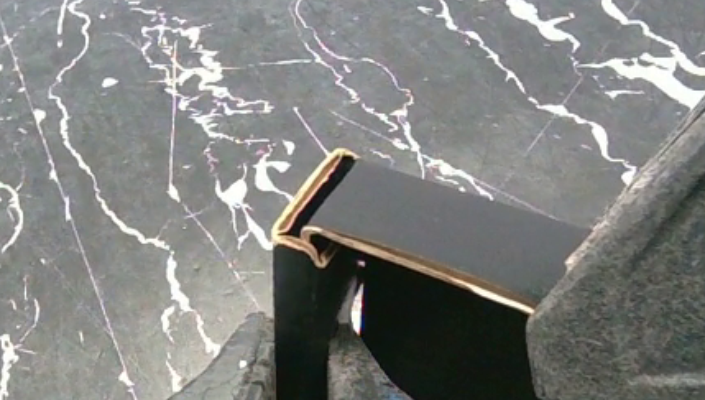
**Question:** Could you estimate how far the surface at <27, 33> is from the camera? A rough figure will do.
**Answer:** Roughly 27cm.

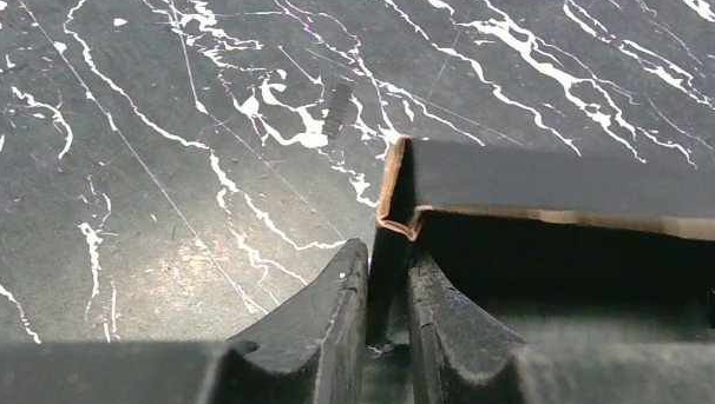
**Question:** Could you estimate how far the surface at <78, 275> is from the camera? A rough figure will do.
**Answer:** Roughly 17cm.

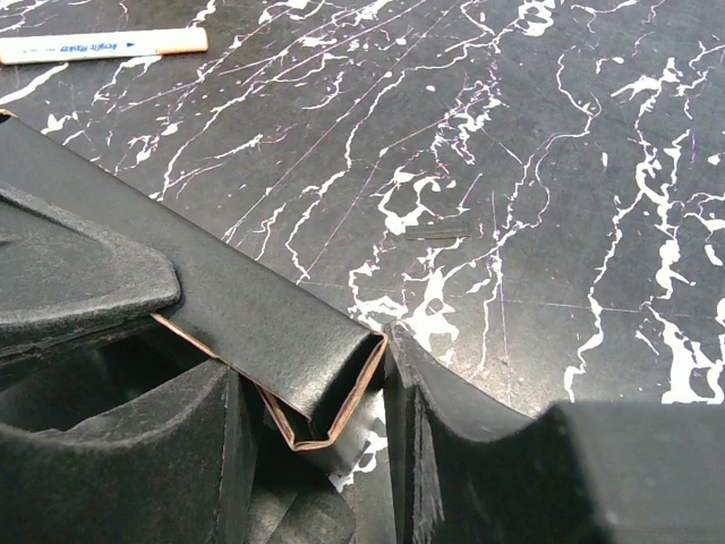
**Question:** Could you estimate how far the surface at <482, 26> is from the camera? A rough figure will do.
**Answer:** Roughly 32cm.

